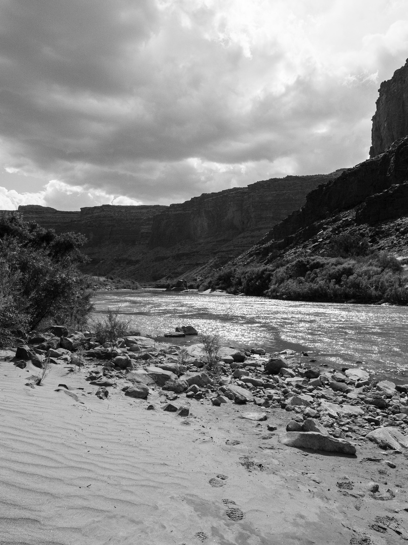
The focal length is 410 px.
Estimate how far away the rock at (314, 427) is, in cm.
520.3
